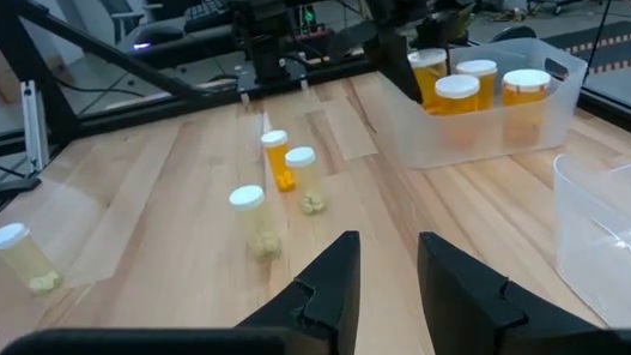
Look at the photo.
Question: Fingertips: closer than 30 inches to the small pale bottle at pixel [8, 242]?
Answer: Yep

Question: What distance along the pointing axis separates the jaws from the round white cap at pixel [246, 199] (inches)?
Answer: 6.6 inches

Question: left or right to line up w/ the round white cap at pixel [246, 199]?
Answer: Left

